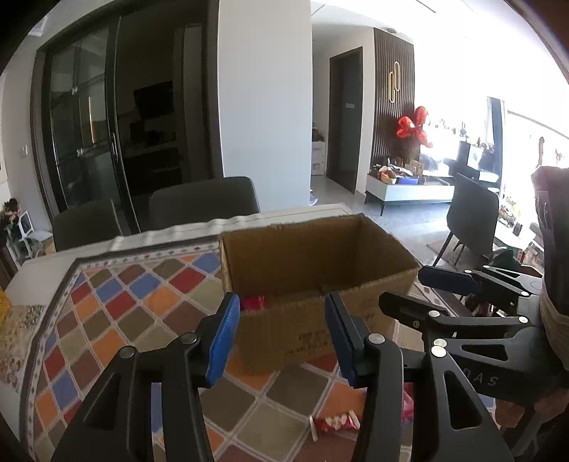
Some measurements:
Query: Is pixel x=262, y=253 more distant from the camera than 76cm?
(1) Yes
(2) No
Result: (2)
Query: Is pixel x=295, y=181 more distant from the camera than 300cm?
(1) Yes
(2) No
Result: (2)
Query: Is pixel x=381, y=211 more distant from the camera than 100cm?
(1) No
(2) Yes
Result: (2)
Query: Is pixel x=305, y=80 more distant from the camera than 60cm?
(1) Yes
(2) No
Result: (1)
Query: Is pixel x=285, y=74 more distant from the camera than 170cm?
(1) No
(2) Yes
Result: (1)
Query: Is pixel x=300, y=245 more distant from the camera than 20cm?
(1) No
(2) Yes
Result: (2)
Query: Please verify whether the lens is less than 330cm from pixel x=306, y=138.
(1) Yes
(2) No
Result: (1)
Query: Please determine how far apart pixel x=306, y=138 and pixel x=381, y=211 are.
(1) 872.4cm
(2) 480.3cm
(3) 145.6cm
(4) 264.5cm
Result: (3)
